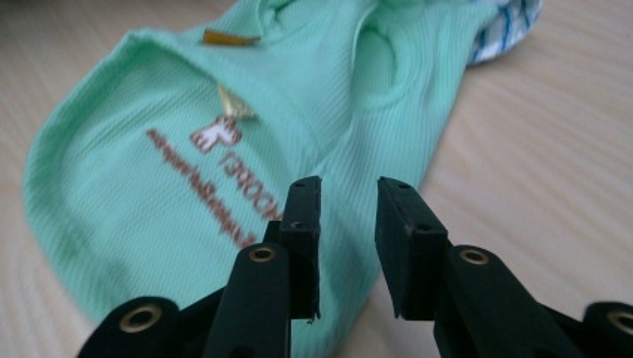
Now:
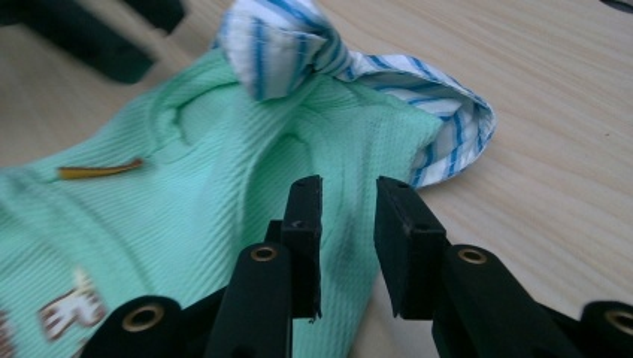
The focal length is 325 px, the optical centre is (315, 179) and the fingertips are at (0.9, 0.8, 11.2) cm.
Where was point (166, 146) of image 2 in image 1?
[271, 34]
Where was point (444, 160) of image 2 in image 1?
[497, 41]
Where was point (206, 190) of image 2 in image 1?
[317, 56]
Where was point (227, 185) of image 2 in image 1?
[335, 53]
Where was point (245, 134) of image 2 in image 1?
[338, 21]
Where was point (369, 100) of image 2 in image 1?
out of view
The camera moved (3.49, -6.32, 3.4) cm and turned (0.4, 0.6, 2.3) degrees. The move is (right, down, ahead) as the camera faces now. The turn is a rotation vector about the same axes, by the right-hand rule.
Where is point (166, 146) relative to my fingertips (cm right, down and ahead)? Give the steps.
In image 1: (271, 34)
Lens distortion: small
Without the rotation = (271, 34) rotated by (-0.4, -0.6, -2.3) degrees = (262, 38)
Shift in y = 38 - 146 = -108 px
Pixels from centre = 38 - 179 = -141 px
Depth = (focal length * move down - pixels from centre * move ahead) / shift = (325 * (-6.32) - (-141) * 3.4) / (-108) = (-2054 - (-479.4)) / (-108) = -1574.6 / (-108) = 14.6 cm
Right of the camera = (x - centre x) * depth / focal length = (166 - 315) * 14.6 / 325 = -6.7 cm
Down from the camera = (y - centre y) * depth / focal length = (146 - 179) * 14.6 / 325 = -1.5 cm
From the fingertips = (right, down, depth) - fingertips = (-6.7, -1.5, 14.6) - (0.9, 0.8, 11.2) = (-7.6, -2.3, 3.4) cm
If I closed now, would that point be between the fingertips? no
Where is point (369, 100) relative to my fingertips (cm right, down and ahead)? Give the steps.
In image 1: out of view, so can't triangulate
Depth by eye ≈ 15.1 cm
Right of the camera = (x - centre x) * depth / focal length = (369 - 315) * 15.1 / 325 = 2.5 cm
Down from the camera = (y - centre y) * depth / focal length = (100 - 179) * 15.1 / 325 = -3.7 cm
From the fingertips = (right, down, depth) - fingertips = (2.5, -3.7, 15.1) - (0.9, 0.8, 11.2) = (1.6, -4.5, 3.9) cm
If I closed now, would that point be between the fingertips? no
